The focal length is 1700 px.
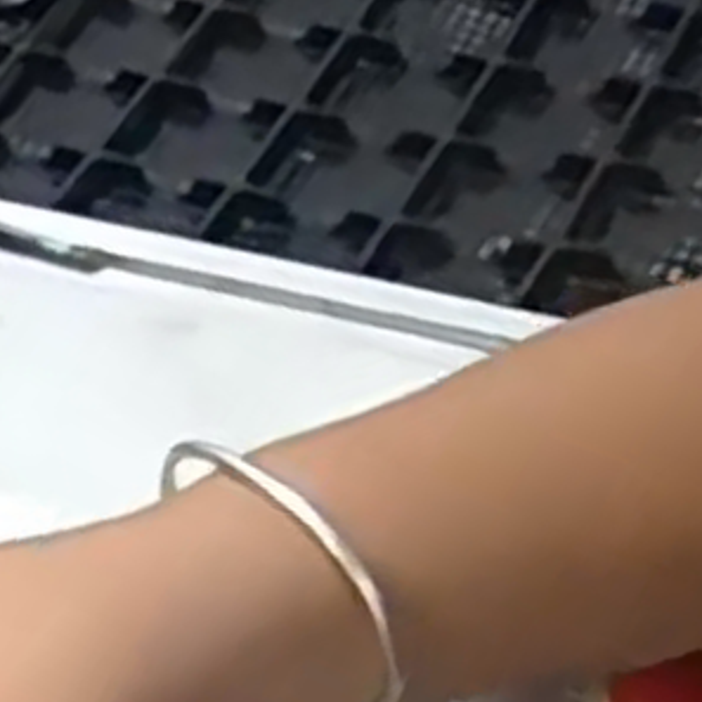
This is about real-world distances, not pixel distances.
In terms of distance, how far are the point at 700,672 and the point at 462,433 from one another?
9.1cm

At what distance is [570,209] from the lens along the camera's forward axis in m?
0.69

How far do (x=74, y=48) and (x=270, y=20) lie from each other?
9.2 centimetres

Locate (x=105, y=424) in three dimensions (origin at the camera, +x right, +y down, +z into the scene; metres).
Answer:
(-0.067, 0.020, 0.461)

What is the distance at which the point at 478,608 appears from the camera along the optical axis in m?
0.33

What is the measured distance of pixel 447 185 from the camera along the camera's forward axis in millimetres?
707

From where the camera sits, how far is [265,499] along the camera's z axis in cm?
30.0

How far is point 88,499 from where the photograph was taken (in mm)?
445

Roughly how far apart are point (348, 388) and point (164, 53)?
0.35 m

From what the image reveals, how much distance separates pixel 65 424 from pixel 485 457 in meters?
0.16

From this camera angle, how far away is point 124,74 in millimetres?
774

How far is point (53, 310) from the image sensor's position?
495mm

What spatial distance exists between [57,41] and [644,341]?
49.4 cm

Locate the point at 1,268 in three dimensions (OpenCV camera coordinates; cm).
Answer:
(-10.5, -2.5, 51.1)

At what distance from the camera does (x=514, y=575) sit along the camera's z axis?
336 mm

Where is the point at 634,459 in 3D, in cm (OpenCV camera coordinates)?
(5.8, 2.2, 34.5)

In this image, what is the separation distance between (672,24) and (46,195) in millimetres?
287

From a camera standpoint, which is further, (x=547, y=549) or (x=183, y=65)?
(x=183, y=65)

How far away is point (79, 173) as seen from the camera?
0.73 meters
